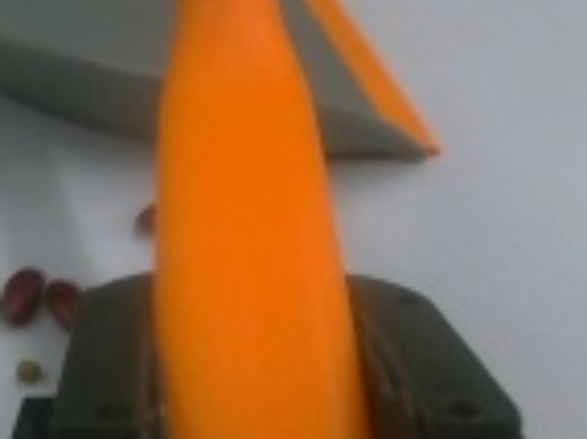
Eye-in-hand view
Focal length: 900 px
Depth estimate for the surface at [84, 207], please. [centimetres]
20.3 centimetres.
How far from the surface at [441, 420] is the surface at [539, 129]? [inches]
8.1 inches.
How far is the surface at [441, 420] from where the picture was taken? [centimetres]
7.4 centimetres.
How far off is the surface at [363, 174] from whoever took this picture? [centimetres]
23.4 centimetres.
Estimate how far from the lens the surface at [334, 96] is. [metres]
0.240 metres.
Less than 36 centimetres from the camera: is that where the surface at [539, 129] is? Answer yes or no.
Yes.
